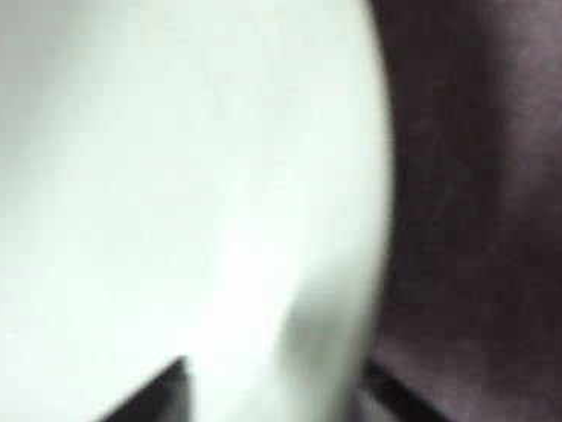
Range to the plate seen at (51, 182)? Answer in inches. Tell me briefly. Roughly 6.9 in from the viewpoint.
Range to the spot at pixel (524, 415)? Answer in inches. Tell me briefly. Roughly 5.2 in from the viewpoint.
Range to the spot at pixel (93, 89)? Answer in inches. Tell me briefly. Roughly 6.6 in from the viewpoint.
